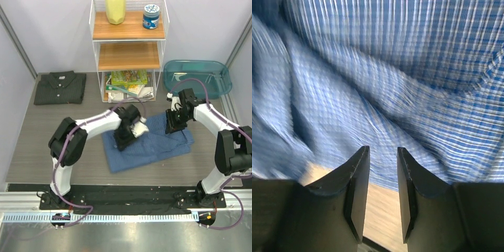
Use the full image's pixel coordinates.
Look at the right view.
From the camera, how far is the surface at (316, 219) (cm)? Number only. 4.8
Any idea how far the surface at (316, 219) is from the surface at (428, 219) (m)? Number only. 0.028
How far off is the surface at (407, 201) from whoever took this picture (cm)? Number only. 7.5
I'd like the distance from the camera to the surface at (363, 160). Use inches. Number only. 4.5
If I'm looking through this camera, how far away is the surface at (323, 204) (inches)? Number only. 1.9
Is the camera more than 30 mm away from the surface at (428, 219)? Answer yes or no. yes
